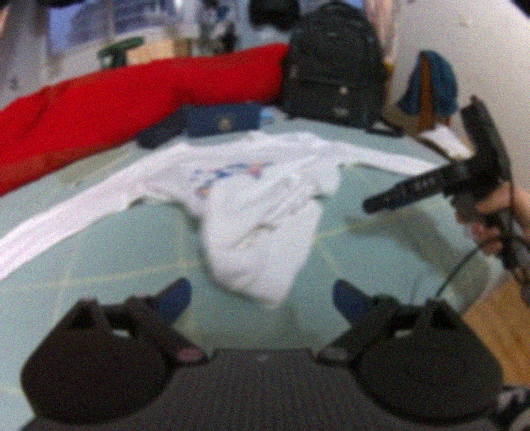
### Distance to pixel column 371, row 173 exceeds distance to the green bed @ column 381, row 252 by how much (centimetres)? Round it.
16 cm

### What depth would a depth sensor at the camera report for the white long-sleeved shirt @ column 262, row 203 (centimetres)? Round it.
27 cm

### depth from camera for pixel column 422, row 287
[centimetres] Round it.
23 cm

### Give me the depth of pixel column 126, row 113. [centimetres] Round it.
58 cm

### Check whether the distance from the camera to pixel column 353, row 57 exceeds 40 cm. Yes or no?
yes

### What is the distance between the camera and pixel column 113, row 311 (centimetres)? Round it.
8 cm

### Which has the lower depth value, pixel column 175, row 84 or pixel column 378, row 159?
pixel column 378, row 159

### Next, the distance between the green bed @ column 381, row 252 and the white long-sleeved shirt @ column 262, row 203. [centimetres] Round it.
16 cm

